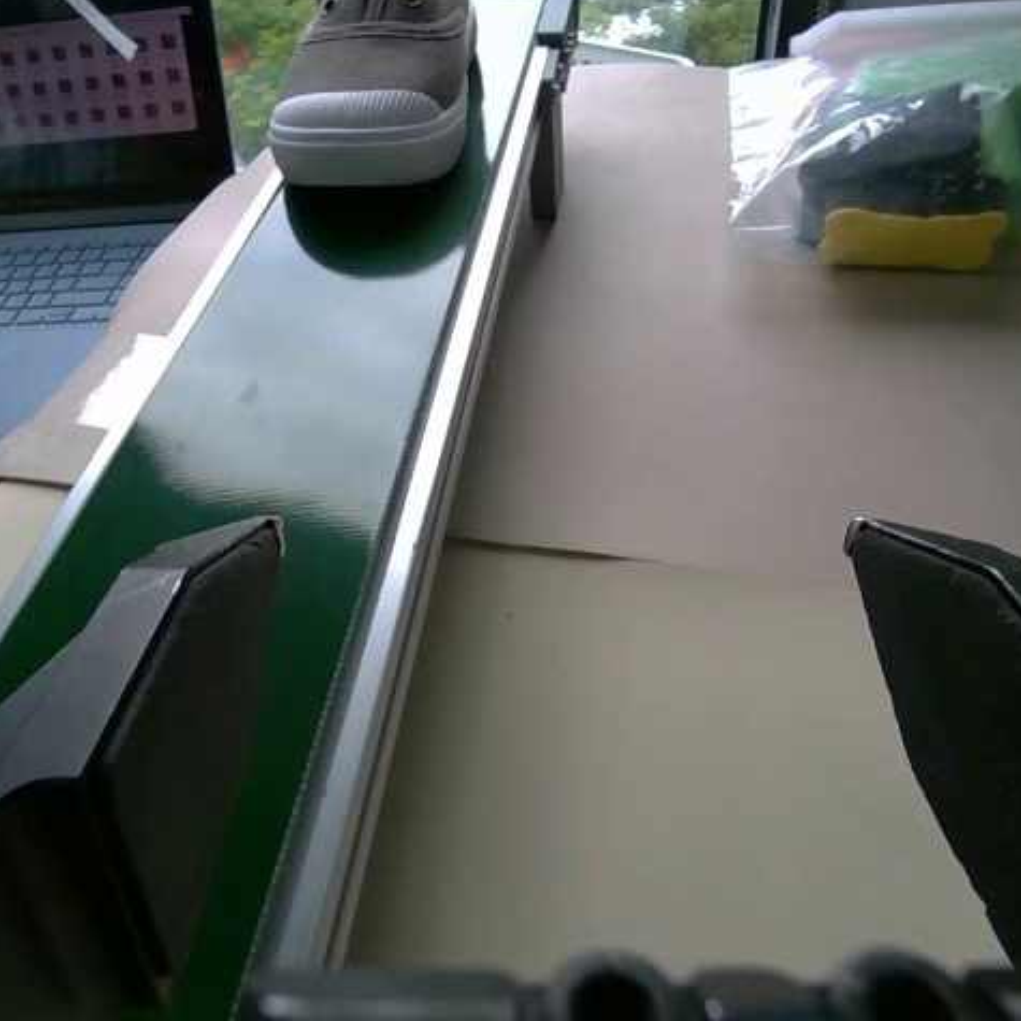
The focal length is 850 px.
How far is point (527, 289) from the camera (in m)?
0.39
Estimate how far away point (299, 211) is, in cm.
30.6
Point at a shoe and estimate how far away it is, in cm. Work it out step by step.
Pixel: (377, 80)
Endpoints: (282, 88), (467, 88)
Span in pixels = 467 − 282 = 185 px
True span ≈ 7.0 cm
Depth = focal length × true span / span in pixels = 850 × 7.0 / 185 = 32.2 cm
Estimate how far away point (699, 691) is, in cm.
23.7
